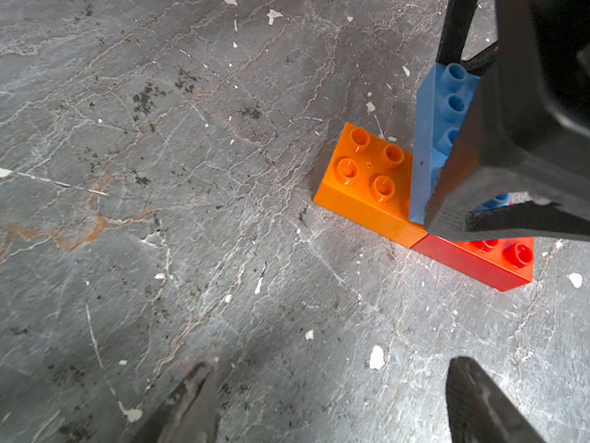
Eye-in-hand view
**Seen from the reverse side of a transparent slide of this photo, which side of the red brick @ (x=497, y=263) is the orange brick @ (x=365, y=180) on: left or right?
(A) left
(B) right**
B

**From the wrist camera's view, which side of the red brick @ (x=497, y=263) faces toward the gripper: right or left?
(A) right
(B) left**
B

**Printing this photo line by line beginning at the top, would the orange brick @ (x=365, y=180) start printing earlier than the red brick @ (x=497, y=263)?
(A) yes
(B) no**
A

